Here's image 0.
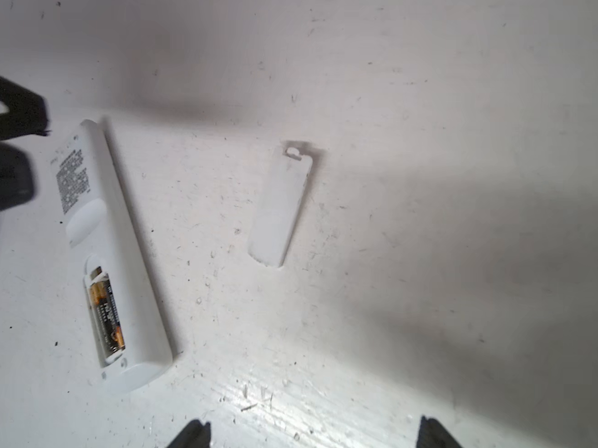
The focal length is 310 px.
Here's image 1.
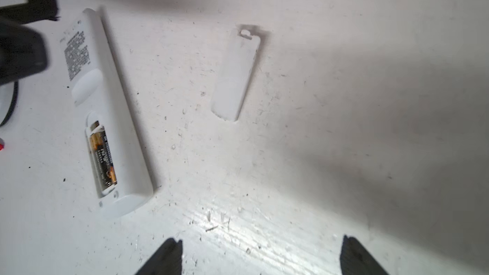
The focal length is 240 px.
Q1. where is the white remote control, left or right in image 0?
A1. left

